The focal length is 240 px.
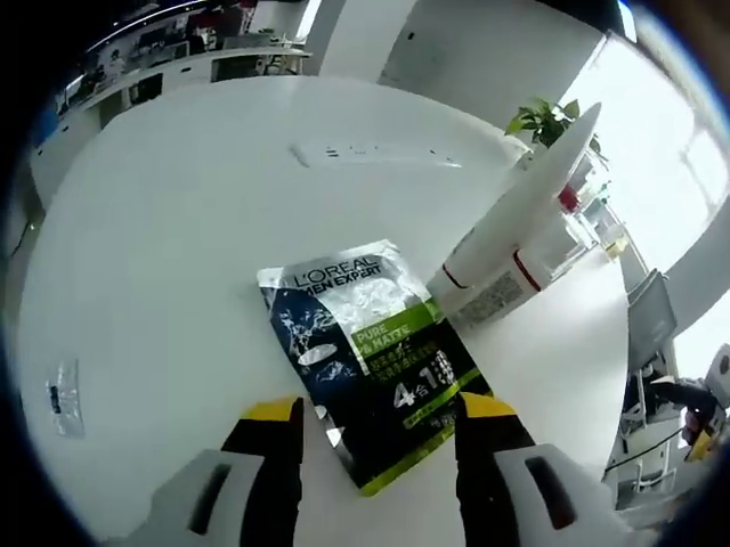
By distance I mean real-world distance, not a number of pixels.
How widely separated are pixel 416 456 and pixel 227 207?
0.788ft

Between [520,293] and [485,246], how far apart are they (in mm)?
36

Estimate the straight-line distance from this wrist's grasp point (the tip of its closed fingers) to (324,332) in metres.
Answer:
0.04

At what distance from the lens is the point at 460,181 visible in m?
0.34

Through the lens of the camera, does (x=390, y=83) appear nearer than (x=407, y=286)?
No

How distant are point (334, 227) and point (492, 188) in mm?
338

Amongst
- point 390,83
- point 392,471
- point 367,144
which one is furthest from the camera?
point 390,83

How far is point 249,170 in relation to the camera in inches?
8.13

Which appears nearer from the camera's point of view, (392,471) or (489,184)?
(392,471)

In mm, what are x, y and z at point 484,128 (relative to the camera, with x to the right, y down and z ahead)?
(481, -713, 815)

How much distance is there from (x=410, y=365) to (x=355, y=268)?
8.1 cm

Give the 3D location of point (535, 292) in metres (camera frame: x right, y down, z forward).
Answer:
(0.094, 0.002, 0.119)

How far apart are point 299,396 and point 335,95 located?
0.61 metres

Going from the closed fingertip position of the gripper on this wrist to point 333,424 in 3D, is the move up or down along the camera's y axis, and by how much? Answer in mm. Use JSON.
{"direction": "down", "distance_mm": 27}

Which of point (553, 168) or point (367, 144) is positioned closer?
point (553, 168)

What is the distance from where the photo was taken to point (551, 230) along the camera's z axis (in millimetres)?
102

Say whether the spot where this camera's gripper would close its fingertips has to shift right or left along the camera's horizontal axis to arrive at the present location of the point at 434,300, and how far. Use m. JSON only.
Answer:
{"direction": "right", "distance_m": 0.047}

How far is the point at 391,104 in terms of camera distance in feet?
1.66

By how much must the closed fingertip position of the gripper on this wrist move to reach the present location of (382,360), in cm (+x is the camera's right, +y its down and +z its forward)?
(0.7, -0.5, 2.4)

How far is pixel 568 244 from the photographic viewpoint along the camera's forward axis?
0.10 m

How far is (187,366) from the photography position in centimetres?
10.7

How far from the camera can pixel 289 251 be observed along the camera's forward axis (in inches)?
6.80

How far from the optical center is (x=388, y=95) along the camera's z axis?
0.58 metres

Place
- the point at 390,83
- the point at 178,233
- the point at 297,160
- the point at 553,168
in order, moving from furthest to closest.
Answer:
1. the point at 390,83
2. the point at 297,160
3. the point at 178,233
4. the point at 553,168

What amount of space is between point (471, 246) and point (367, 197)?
5.32 inches

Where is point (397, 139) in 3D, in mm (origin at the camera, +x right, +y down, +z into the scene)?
(37, -255, 355)

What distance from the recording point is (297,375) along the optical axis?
13.1cm
